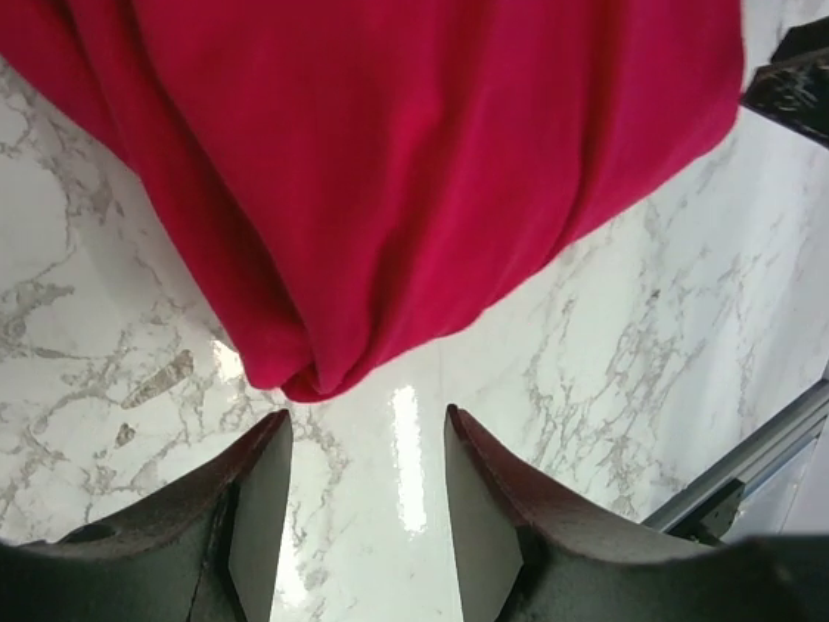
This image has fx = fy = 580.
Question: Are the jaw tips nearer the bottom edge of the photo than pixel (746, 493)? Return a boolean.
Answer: False

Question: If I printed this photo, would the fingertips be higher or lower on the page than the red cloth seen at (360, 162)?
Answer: Lower

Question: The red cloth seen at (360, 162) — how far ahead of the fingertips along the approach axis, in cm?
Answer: 4.4

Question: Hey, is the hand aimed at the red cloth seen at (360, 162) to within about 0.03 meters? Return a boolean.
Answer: False

